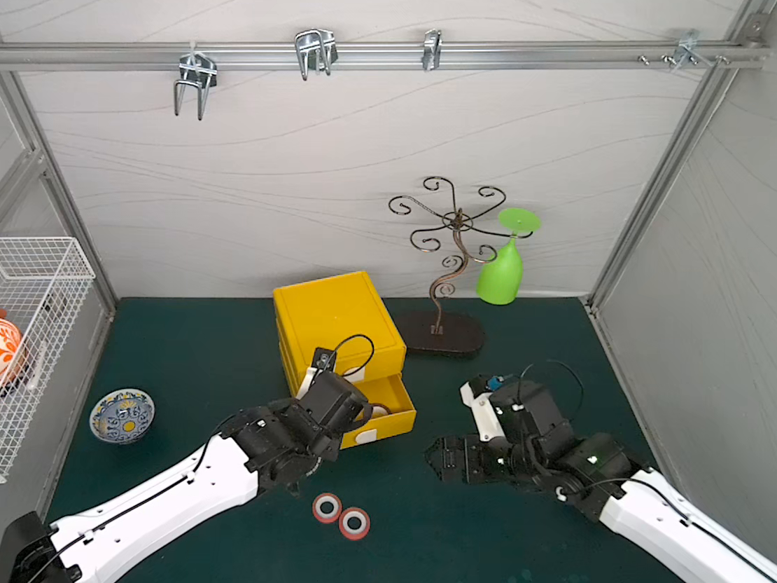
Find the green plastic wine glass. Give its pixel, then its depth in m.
(500, 271), 0.966 m
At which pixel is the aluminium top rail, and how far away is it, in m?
(641, 55), 0.804 m
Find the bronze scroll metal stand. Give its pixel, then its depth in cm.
(434, 330), 115.4 cm
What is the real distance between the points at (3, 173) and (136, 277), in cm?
36.1
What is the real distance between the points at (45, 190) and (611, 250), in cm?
120.9
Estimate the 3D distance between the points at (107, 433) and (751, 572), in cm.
97.3
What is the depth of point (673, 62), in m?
0.796
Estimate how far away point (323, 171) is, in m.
1.009
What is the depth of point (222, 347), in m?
1.179
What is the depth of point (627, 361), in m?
1.170
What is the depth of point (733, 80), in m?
0.857
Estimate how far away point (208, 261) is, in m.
1.182
